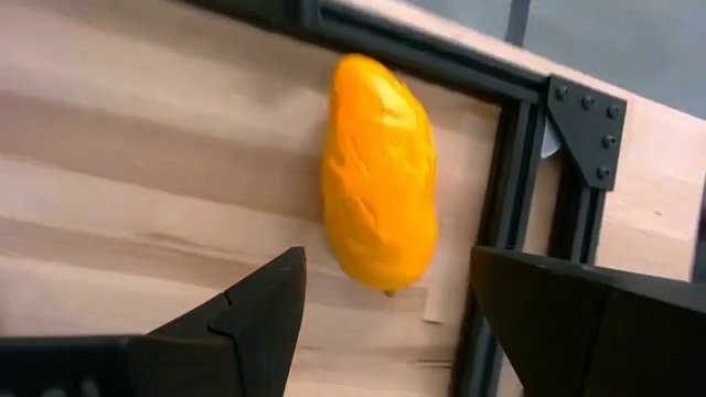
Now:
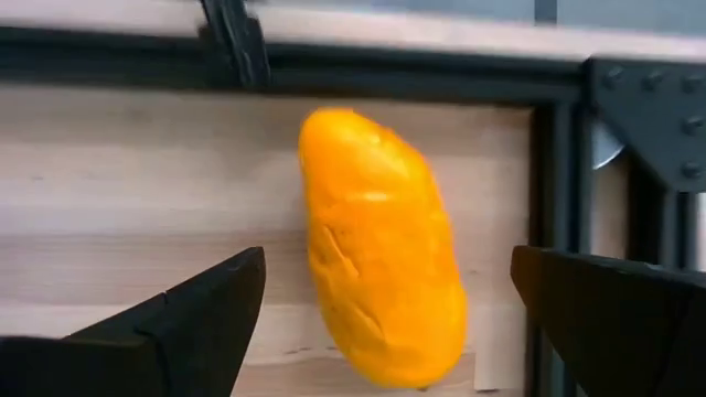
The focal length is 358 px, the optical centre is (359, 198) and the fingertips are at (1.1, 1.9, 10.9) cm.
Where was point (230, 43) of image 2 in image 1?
out of view
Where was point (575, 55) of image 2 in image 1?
[539, 70]
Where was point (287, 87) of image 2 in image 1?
[324, 34]
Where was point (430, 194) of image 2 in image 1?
[427, 134]
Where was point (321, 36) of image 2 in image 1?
[363, 5]
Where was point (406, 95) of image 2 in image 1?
[414, 68]
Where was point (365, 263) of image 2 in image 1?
[376, 168]
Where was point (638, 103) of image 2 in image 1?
[576, 115]
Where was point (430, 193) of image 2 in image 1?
[427, 133]
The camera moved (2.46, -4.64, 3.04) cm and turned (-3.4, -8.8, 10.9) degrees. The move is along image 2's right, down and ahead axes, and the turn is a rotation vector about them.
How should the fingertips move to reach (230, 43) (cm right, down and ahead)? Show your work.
In image 1: out of view, so can't triangulate
Depth ≈ 13.1 cm
Right of the camera = (x − centre x) × depth ÷ focal length = (230 − 359) × 13.1 ÷ 358 = -4.7 cm
Down from the camera = (y − centre y) × depth ÷ focal length = (43 − 198) × 13.1 ÷ 358 = -5.7 cm
Offset = (right, down, depth) − fingertips = (-4.7, -5.7, 13.1) − (1.1, 1.9, 10.9) = (-5.8, -7.6, 2.2) cm
If I closed now, would that point be between the fingertips? no
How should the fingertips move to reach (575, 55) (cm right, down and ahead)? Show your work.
In image 1: (539, 70)
Lens distortion: small
Without the rotation = (539, 70) rotated by (3.4, 8.8, -10.9) degrees = (586, -9)
Parallax in y = -9 − 55 = -64 px
Pixels from centre = -9 − 198 = -207 px
Depth = (focal length × move down − pixels from centre × move ahead) ÷ parallax = (358 × (-4.64) − (-207) × 3.04) ÷ (-64) = (-1661.12 − (-629.28)) ÷ (-64) = -1031.84 ÷ (-64) = 16.1 cm
Right of the camera = (x − centre x) × depth ÷ focal length = (575 − 359) × 16.1 ÷ 358 = 9.7 cm
Down from the camera = (y − centre y) × depth ÷ focal length = (55 − 198) × 16.1 ÷ 358 = -6.4 cm
Offset = (right, down, depth) − fingertips = (9.7, -6.4, 16.1) − (1.1, 1.9, 10.9) = (8.6, -8.3, 5.2) cm
If I closed now, would that point be between the fingertips? no
